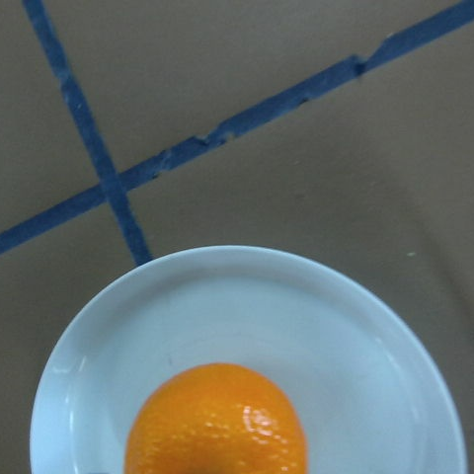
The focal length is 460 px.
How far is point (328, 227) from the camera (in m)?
0.206
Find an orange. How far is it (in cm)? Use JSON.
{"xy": [219, 419], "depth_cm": 17.3}
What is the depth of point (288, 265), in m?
0.194
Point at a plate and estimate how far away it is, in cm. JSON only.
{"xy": [272, 311], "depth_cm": 20.8}
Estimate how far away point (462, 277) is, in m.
0.195
